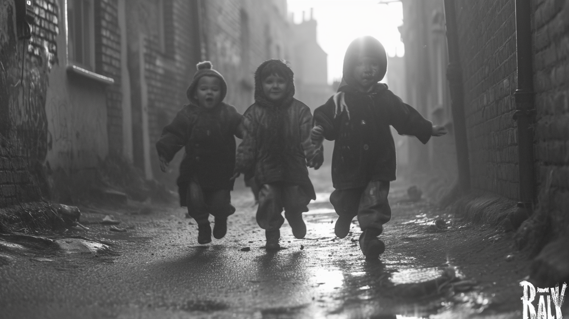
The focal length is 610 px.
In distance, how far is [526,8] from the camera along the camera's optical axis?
393 cm

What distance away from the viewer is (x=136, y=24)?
1018cm

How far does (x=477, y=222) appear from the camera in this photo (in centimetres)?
524

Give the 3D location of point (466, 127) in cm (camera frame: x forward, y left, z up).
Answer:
(692, -205, 36)

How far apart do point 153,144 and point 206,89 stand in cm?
574

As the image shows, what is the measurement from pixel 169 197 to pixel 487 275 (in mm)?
7262

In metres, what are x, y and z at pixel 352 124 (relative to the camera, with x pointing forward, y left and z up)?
(4.36, -0.49, 0.25)

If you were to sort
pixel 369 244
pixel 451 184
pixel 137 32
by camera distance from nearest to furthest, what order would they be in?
pixel 369 244 < pixel 451 184 < pixel 137 32

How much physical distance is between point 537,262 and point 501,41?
2.58 meters

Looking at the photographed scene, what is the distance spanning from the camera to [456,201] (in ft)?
21.9

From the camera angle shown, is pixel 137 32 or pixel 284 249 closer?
pixel 284 249

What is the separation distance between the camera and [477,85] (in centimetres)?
609

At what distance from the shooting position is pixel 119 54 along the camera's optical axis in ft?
31.0

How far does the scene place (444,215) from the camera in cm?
651

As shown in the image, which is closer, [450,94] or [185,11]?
[450,94]

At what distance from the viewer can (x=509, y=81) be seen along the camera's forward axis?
478 centimetres

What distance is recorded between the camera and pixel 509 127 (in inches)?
195

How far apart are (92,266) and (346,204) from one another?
72.0 inches

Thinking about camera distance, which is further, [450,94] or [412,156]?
[412,156]

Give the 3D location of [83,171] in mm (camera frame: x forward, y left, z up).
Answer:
(7855, 2587, -148)

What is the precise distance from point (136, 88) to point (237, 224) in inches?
151

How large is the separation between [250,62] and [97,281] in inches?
610

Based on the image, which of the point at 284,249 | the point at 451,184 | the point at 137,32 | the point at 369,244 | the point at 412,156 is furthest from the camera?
the point at 412,156
